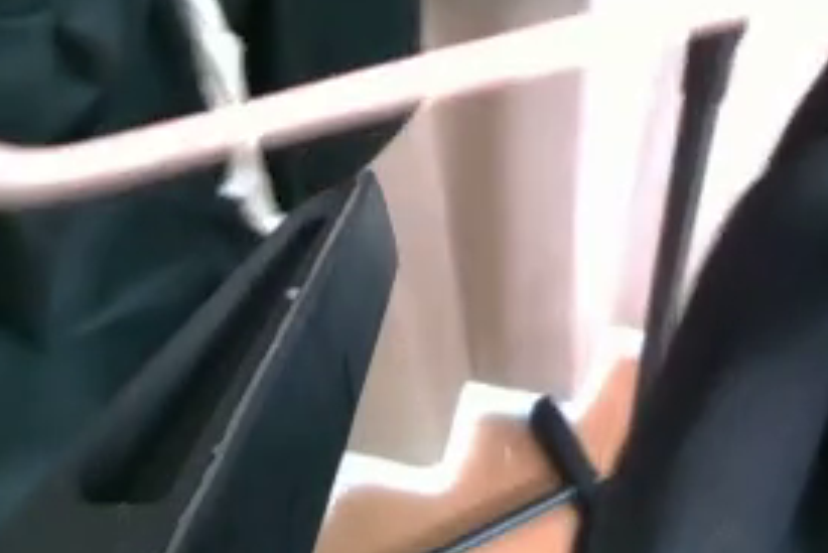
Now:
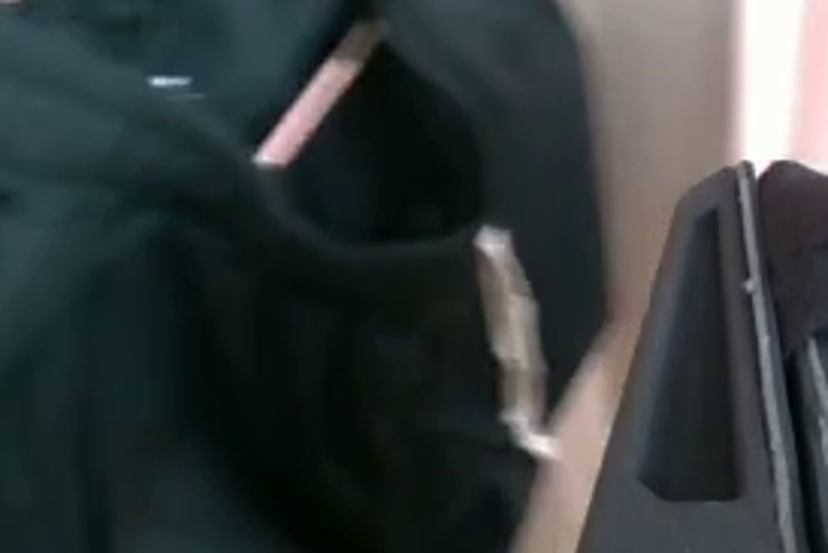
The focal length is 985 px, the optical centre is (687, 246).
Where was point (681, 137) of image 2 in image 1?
out of view
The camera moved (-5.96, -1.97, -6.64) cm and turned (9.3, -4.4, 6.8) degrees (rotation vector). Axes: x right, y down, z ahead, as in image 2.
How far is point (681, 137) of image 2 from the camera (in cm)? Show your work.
Match in image 1: out of view, so can't triangulate
Depth ~ 75.3 cm
